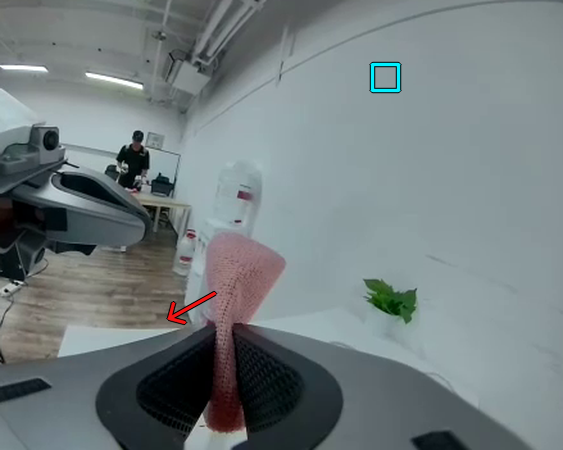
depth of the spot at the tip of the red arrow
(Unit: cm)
131 centimetres

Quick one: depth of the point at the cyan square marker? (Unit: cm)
78 centimetres

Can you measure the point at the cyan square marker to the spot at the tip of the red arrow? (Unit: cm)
208 centimetres

